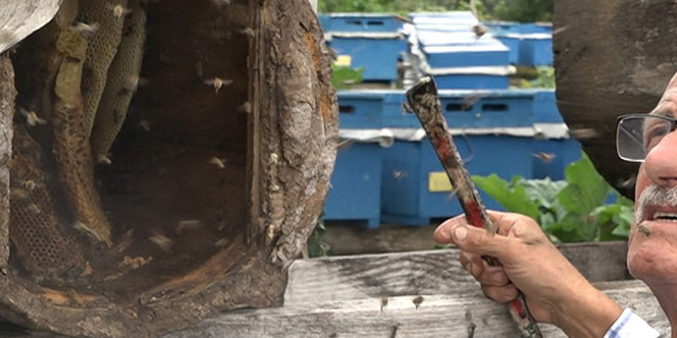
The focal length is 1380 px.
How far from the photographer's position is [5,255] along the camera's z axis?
2266mm

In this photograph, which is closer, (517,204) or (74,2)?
(74,2)

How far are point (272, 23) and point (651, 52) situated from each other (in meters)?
1.21

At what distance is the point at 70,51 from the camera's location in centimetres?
260

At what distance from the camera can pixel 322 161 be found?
2565mm

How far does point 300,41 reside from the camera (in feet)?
8.20

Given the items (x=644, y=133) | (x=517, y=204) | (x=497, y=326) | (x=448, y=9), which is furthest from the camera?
(x=448, y=9)

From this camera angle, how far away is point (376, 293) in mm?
3309

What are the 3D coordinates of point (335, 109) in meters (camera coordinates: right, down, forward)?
(-0.01, -0.11, 2.59)

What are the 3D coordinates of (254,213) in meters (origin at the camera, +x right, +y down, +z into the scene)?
(-0.16, 0.08, 2.56)

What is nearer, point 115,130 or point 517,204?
point 115,130

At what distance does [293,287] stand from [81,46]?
908mm

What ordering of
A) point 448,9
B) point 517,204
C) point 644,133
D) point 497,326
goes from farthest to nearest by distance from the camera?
point 448,9, point 517,204, point 497,326, point 644,133

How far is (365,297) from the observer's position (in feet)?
10.8

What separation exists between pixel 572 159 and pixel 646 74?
4.39 m

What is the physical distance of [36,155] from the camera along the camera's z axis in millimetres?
2741

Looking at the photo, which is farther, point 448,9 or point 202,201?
point 448,9

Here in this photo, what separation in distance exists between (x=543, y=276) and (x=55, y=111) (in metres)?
1.03

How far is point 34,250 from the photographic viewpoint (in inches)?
103

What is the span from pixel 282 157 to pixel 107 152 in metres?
0.53

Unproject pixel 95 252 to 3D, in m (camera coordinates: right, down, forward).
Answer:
(-0.48, 0.16, 2.69)

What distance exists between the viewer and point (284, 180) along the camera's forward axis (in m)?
2.53

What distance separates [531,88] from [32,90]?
6.20m
